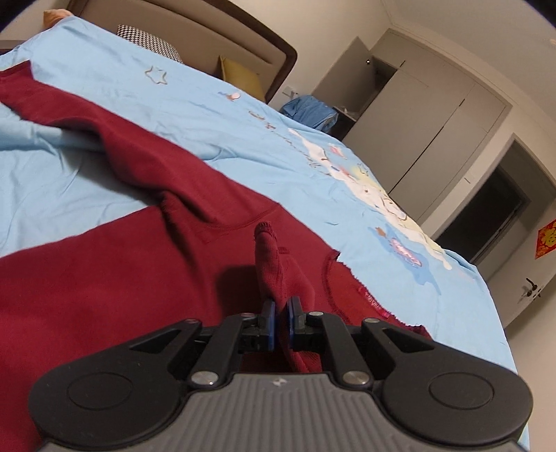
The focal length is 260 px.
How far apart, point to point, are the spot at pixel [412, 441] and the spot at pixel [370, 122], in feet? 10.2
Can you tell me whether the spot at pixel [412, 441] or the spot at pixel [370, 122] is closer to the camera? spot at pixel [412, 441]
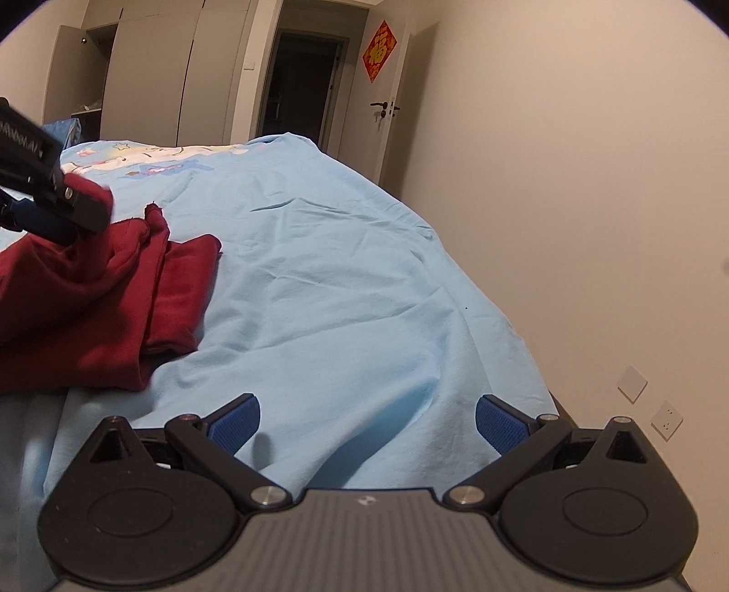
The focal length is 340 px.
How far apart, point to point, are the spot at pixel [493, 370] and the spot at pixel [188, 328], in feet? 0.8
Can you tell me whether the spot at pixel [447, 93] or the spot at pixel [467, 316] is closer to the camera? spot at pixel [467, 316]
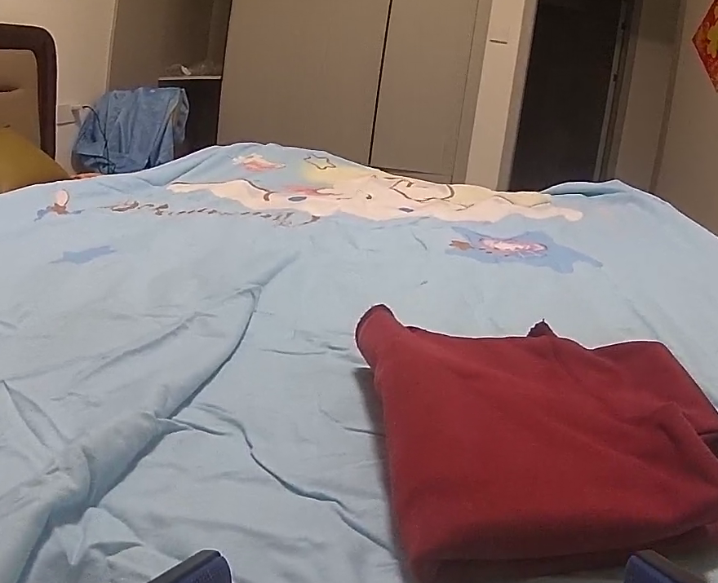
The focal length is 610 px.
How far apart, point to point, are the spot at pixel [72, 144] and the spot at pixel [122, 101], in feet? 1.0
